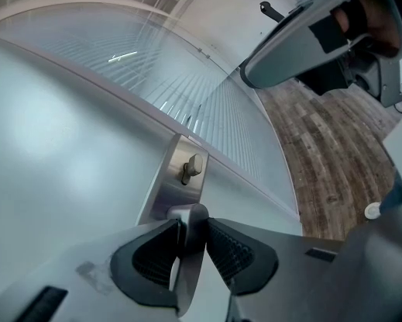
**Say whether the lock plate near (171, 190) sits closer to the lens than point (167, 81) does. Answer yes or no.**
yes

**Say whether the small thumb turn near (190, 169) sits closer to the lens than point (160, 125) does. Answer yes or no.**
yes

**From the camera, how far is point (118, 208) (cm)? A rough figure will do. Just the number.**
14

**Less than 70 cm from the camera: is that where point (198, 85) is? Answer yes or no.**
yes

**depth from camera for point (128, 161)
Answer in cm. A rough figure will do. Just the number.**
17

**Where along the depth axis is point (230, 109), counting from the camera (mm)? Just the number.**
581

